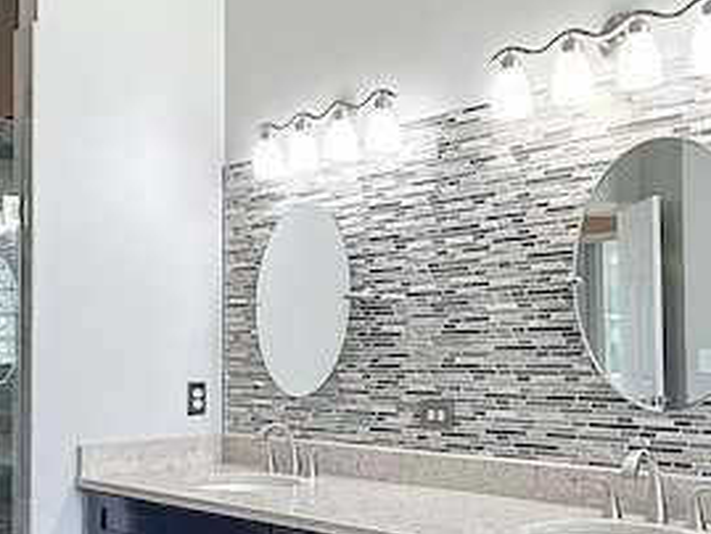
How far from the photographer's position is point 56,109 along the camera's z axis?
2903 mm

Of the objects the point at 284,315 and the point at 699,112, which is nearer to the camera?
the point at 699,112

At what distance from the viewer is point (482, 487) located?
7.69ft

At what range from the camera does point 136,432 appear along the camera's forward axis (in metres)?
2.97

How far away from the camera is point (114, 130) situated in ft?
9.99

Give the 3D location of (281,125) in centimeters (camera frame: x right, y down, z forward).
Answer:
(-25, -49, 313)

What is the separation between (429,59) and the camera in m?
2.66

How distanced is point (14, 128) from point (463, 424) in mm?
1769

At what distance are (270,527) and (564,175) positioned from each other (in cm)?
122

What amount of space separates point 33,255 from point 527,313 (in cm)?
158

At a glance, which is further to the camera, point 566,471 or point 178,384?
point 178,384

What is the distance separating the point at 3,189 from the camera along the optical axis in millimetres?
3024

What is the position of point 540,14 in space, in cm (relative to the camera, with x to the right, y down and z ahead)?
(52, -69, 237)

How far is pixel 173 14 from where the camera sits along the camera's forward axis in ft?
10.7

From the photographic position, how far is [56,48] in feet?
9.60

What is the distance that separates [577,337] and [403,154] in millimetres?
866

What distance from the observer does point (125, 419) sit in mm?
2947

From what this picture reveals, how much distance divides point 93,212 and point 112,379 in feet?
1.84

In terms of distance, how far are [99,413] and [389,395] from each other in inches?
39.3

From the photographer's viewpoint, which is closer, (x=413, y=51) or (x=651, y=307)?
(x=651, y=307)

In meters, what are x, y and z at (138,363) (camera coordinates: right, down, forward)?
(-0.75, 0.35, 3.00)
